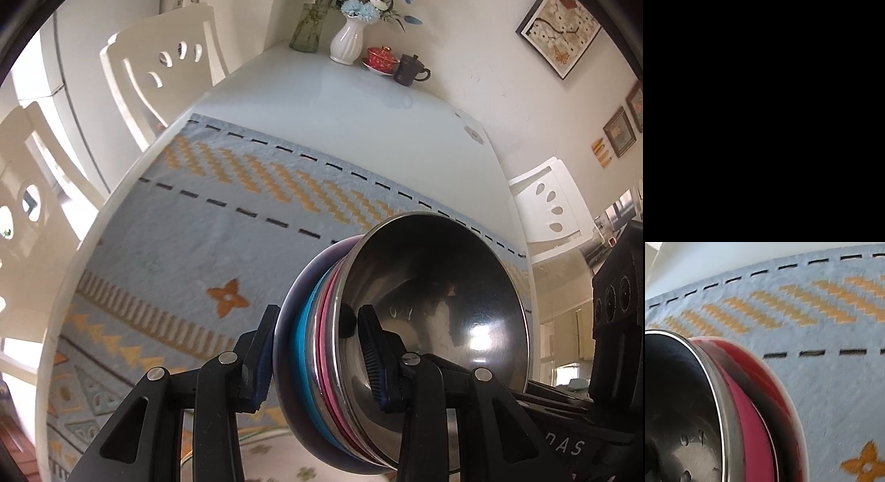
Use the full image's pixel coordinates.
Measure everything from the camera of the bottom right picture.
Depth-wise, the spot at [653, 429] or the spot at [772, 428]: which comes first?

spot at [772, 428]

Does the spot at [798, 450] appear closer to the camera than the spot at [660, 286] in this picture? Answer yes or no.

yes

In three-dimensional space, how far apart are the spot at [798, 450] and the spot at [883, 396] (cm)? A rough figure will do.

14

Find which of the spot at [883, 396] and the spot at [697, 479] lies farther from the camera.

spot at [883, 396]

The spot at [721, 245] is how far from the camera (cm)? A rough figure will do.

40

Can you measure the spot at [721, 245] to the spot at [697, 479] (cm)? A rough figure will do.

38

